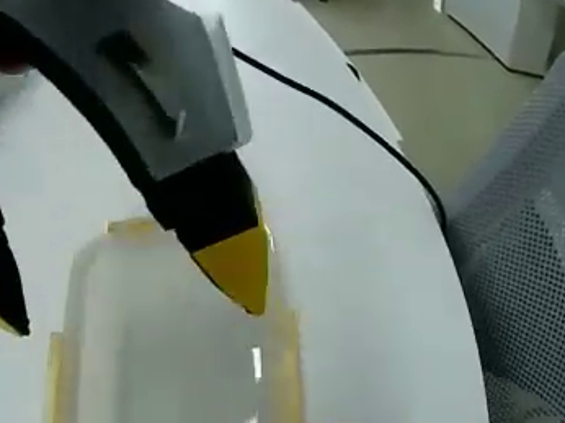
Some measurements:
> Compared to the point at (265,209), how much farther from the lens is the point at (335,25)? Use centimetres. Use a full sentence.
The depth gap between the point at (265,209) and the farther point at (335,25) is 201.4 centimetres.
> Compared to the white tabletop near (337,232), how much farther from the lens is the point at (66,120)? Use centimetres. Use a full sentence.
The depth gap between the white tabletop near (337,232) and the farther point at (66,120) is 12.7 centimetres.
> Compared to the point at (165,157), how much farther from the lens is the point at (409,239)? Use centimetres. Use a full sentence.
The depth gap between the point at (165,157) and the farther point at (409,239) is 17.5 centimetres.
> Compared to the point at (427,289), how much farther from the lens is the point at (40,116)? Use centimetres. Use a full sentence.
The depth gap between the point at (427,289) and the farther point at (40,116) is 17.7 centimetres.
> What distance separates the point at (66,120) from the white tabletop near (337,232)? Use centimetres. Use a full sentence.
The distance of the point at (66,120) from the white tabletop near (337,232) is about 35.9 centimetres.
